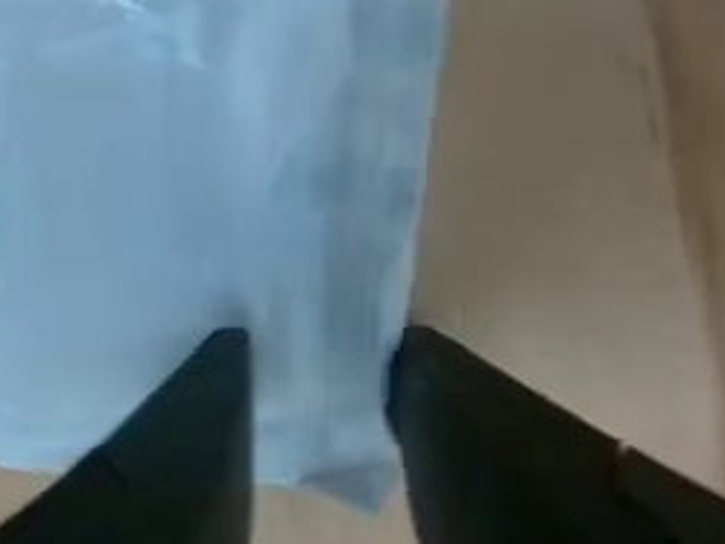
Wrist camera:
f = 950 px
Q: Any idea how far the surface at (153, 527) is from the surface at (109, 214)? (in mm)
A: 41 mm
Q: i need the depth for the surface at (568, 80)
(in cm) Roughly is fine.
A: 9 cm
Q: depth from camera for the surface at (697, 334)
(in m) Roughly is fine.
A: 0.11 m
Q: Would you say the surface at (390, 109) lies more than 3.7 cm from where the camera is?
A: yes
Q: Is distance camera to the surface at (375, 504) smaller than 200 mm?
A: yes
